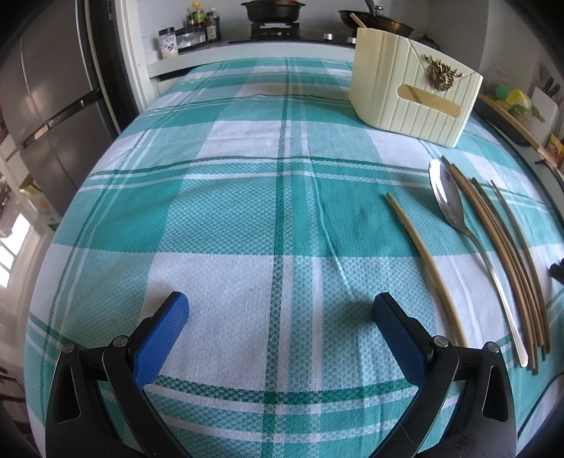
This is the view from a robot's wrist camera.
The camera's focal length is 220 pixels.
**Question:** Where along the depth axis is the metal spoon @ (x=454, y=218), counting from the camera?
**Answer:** 13.8 centimeters

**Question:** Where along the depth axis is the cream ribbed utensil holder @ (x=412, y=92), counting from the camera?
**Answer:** 17.3 centimeters

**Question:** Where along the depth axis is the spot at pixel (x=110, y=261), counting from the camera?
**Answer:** 12.0 centimeters

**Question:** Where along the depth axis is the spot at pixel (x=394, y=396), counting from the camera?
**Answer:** 7.6 centimeters

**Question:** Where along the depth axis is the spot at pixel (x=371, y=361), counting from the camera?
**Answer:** 9.0 centimeters

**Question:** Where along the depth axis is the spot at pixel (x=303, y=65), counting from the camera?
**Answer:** 42.7 centimeters

